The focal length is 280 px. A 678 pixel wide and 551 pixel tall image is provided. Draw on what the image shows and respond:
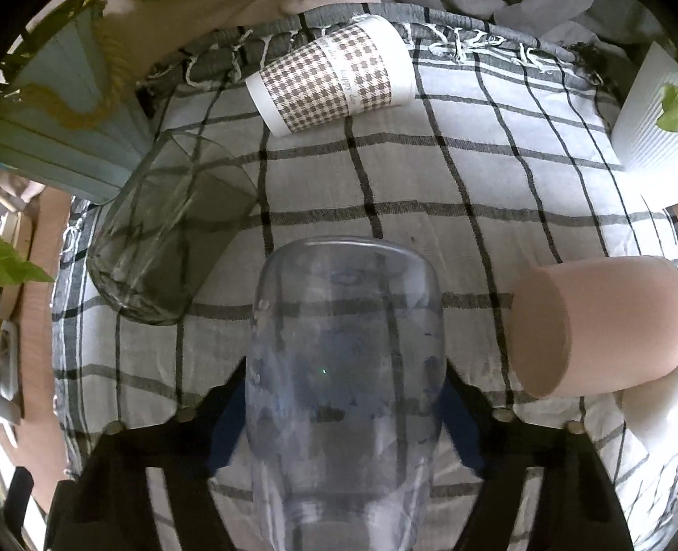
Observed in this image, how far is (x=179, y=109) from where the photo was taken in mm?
205

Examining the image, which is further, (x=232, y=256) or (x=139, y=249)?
(x=232, y=256)

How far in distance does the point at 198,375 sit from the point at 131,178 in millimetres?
118

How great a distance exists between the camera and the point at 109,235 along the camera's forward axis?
0.108 m

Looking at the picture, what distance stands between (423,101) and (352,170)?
92 millimetres

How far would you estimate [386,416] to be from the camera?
0.073 meters

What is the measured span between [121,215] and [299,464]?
5.58 inches

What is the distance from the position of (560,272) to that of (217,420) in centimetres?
13.6

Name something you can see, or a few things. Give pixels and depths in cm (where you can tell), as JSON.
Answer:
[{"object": "smoky glass tumbler", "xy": [161, 248]}, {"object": "pink cup", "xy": [602, 324]}, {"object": "clear bluish plastic cup", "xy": [344, 373]}, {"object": "houndstooth paper cup", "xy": [335, 76], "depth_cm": 12.8}, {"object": "checked cloth", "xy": [428, 195], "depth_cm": 15.1}]

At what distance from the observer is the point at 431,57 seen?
0.190 meters

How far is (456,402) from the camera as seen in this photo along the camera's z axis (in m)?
0.081

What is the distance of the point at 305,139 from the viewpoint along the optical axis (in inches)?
6.75

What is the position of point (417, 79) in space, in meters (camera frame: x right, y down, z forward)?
(0.065, -0.166, 0.182)

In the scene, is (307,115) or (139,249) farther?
(307,115)

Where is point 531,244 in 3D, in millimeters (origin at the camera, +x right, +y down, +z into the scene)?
(117, -20, 137)

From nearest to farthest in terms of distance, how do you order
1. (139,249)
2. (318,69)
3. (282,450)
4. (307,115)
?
1. (282,450)
2. (139,249)
3. (318,69)
4. (307,115)

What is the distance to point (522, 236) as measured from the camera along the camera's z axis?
13.9cm

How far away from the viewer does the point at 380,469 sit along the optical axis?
2.61 inches
